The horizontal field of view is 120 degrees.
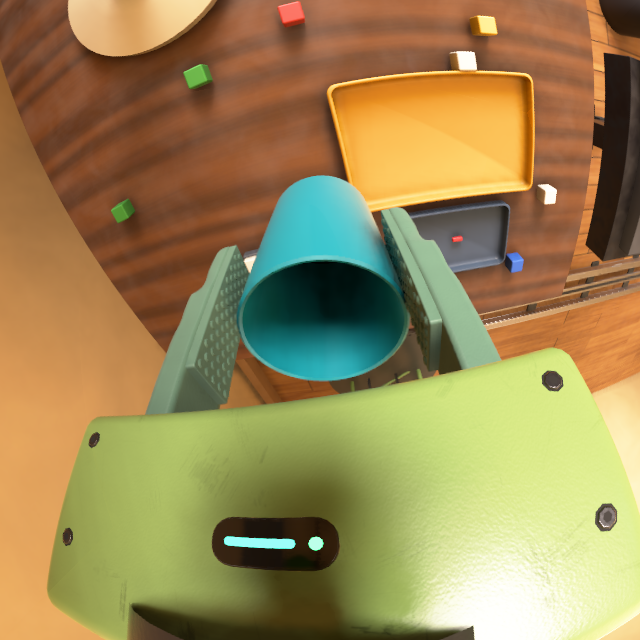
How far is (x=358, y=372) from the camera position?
138 millimetres

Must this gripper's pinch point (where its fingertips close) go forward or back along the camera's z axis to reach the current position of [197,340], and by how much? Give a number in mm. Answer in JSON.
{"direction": "back", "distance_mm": 50}

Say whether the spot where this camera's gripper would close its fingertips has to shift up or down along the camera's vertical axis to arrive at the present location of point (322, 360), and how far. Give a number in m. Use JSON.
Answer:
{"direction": "down", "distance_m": 0.058}

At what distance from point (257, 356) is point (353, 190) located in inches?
4.18

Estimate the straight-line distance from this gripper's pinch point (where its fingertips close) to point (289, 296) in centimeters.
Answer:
4.2

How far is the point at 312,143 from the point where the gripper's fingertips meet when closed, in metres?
0.193

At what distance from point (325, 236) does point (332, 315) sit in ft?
0.227

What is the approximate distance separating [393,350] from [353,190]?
0.095 m

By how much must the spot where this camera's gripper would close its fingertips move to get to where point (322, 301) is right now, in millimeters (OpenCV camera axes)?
(5, 27, 37)

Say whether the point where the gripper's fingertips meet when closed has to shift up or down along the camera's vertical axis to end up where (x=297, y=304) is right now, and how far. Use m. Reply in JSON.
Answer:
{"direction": "down", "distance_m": 0.029}

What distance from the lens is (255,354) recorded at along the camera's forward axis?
5.07 inches

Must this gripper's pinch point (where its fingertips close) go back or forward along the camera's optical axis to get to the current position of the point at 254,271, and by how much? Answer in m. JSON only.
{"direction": "back", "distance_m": 0.031}

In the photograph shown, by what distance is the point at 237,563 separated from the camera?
0.106 feet

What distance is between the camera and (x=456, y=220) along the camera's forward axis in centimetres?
33.0

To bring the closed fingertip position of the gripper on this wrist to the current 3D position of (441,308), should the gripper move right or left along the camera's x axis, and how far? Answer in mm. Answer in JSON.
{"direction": "right", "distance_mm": 35}

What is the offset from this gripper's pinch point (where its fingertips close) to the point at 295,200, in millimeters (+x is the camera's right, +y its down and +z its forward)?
(-8, -21, 1)

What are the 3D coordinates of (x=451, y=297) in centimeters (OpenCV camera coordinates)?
(3.5, -0.6, 7.6)

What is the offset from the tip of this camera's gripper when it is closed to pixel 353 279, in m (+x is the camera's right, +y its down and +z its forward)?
(0.024, 0.014, 0.041)

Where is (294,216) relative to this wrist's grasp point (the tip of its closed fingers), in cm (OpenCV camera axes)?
(-0.7, -0.6, -1.6)

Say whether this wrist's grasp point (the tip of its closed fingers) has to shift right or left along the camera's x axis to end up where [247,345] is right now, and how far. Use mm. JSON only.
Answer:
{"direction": "left", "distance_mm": 26}
